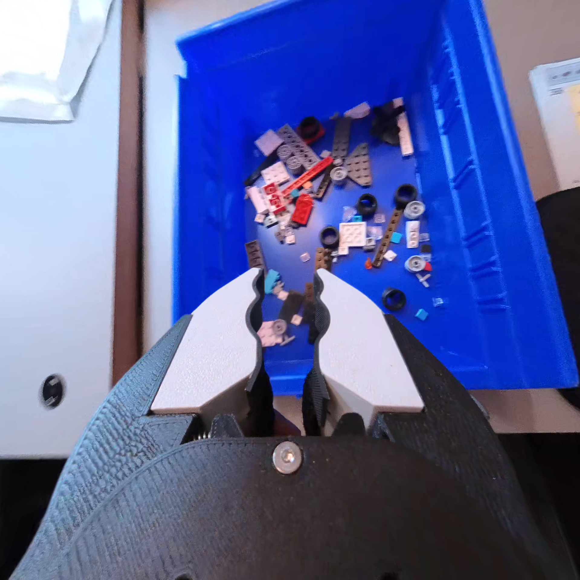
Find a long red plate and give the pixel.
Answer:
(309, 175)

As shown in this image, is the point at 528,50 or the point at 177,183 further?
the point at 528,50

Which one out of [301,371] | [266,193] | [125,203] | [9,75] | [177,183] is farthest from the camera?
[9,75]

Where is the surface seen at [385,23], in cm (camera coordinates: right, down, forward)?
(7.6, -21.3, 19.4)

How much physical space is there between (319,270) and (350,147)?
20.3 cm

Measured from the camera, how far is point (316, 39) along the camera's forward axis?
203 millimetres

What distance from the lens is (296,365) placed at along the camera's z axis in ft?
0.764

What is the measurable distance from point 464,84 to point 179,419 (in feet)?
0.809

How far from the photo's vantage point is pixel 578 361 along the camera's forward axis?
0.179 metres

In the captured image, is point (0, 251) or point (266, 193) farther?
point (0, 251)

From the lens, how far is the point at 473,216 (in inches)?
6.54

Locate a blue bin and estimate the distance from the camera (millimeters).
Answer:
[464,219], 176 millimeters

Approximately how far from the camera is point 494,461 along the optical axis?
5.2 centimetres

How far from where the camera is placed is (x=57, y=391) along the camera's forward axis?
0.257m

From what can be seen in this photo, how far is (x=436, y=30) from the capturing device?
18.8 centimetres

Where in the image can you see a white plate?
[353, 234]

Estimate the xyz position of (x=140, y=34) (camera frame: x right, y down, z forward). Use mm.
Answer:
(-222, -379, 362)

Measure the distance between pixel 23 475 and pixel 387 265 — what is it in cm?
53.7

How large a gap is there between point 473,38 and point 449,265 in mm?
146

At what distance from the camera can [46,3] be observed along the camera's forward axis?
31.3 cm

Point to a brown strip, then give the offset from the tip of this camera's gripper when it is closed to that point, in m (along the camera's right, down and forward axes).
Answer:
(128,188), offset (-0.198, -0.116, 0.156)
